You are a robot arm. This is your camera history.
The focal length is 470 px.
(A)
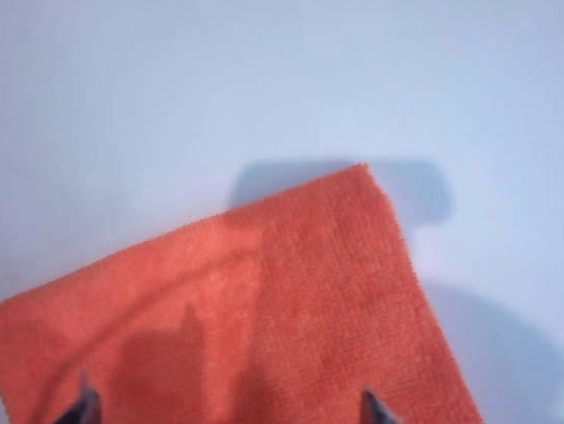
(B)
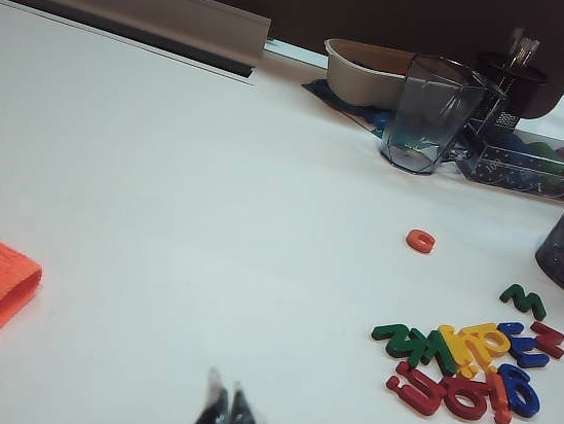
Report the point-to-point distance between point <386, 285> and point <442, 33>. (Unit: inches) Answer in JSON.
{"value_in": 17.5}
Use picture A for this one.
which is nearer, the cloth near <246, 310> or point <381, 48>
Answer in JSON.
{"value": "cloth near <246, 310>"}
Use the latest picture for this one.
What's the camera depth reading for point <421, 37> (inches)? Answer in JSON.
{"value_in": 25.5}
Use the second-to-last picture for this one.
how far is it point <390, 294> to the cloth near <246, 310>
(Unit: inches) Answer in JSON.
{"value_in": 2.1}
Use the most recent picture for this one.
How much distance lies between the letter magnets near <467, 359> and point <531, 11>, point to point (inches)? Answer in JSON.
{"value_in": 20.0}
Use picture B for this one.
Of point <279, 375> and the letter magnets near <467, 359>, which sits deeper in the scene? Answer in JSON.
{"value": "letter magnets near <467, 359>"}
